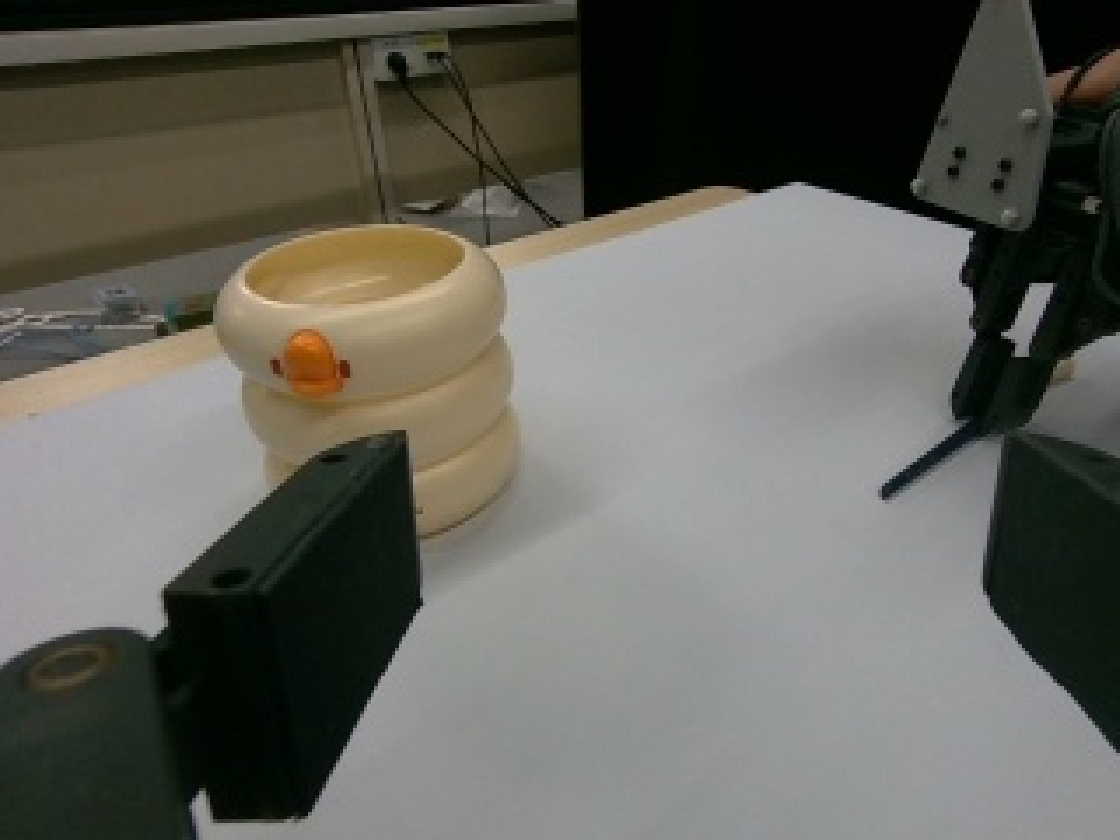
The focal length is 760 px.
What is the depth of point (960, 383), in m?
0.360
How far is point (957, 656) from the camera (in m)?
0.253
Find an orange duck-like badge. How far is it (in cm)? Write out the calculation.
Location: (306, 365)
Edge pixels: (287, 337), (334, 394)
Size in pixels = sqrt((334 - 287)**2 + (394 - 337)**2) = 74 px
Actual size ~ 2.2 cm
Distance = focal length * actual size / size in pixels = 760 * 2.2 / 74 = 22.6 cm
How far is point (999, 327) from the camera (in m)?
0.347
